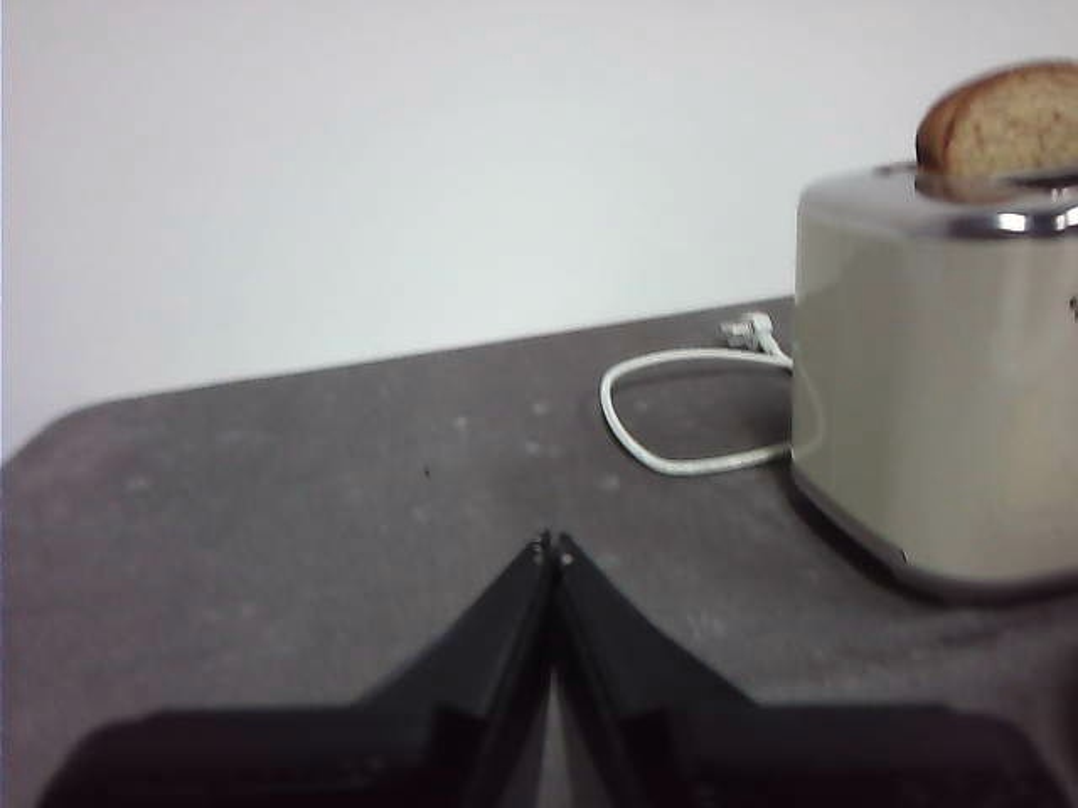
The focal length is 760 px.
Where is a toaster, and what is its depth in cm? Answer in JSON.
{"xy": [944, 406], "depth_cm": 31.1}
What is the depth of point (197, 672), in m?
0.37
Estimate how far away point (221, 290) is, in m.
0.73
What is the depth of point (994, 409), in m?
0.30
